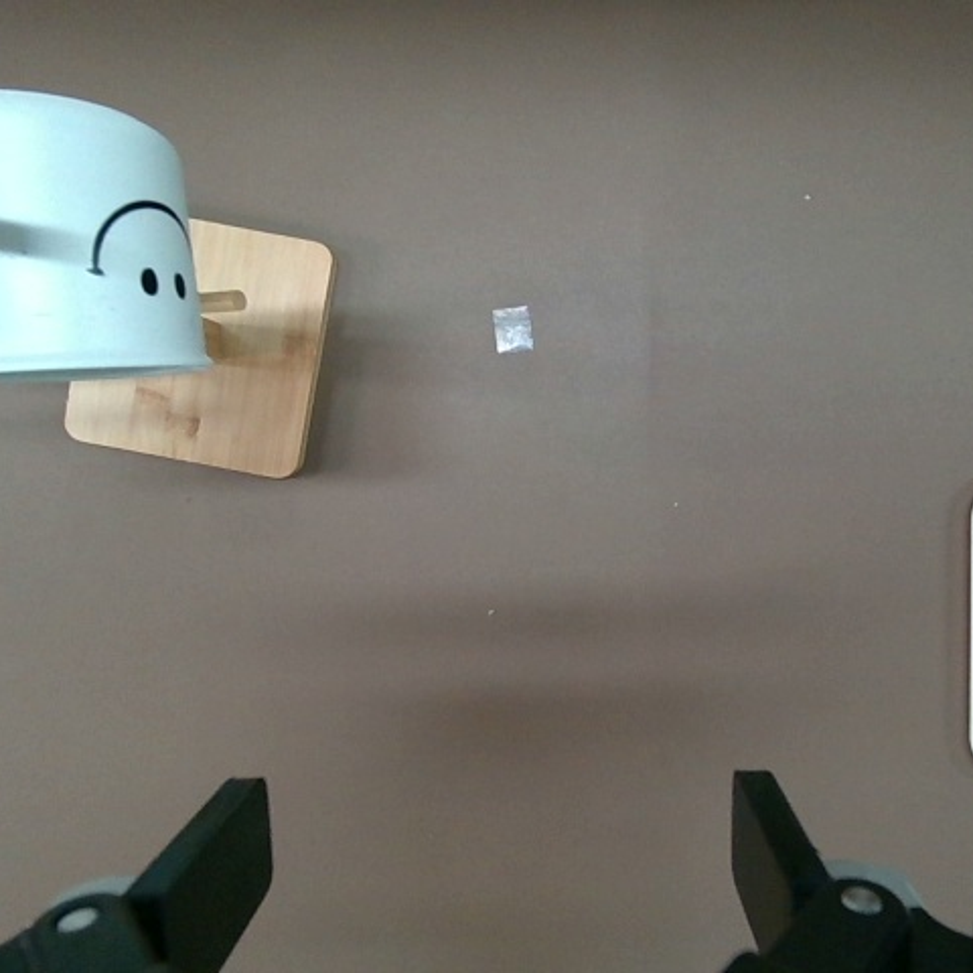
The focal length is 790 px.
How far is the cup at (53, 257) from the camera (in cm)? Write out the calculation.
Real size ~ 9.0 cm
Opposite edges: (51, 94), (55, 378)
Size in pixels = sqrt((55 - 51)**2 + (378 - 94)**2) = 284 px
Distance from the camera = focal length * real size / size in pixels = 790 * 9.0 / 284 = 25.0 cm
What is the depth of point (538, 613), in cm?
54.4
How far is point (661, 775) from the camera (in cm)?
55.1
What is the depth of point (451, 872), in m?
0.56
